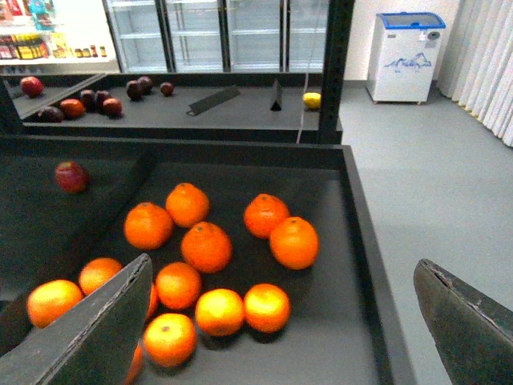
> What gripper opening do I need for the red apple (millimeters)?
Approximately 97 millimeters.
> Need depth of the red apple from the camera. [millimeters]
Approximately 837 millimeters.
> I'd like the distance from the camera to the black post. [millimeters]
Approximately 843 millimeters.
> Next, the distance between the red apple near column 70, row 177 and the black post near column 333, row 72. [millimeters]
Approximately 747 millimeters.
